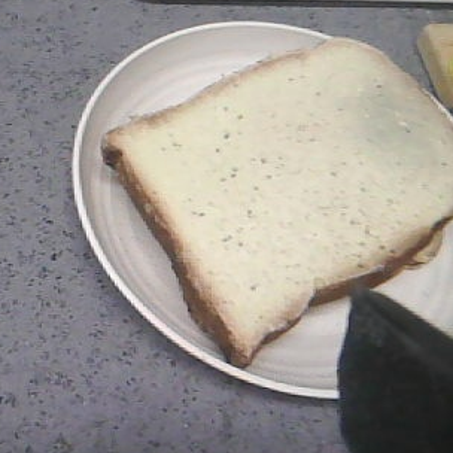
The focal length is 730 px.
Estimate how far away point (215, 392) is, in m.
0.302
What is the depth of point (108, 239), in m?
0.323
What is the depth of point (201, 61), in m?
0.387
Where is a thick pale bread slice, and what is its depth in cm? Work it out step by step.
Pixel: (303, 181)
Edge pixels: (239, 73), (355, 280)
Span in pixels = sqrt((355 - 239)^2 + (280 - 73)^2) = 237 px
Physical span ≈ 10.4 cm
Distance from the camera = focal length * physical span / span in pixels = 730 * 10.4 / 237 = 32.0 cm
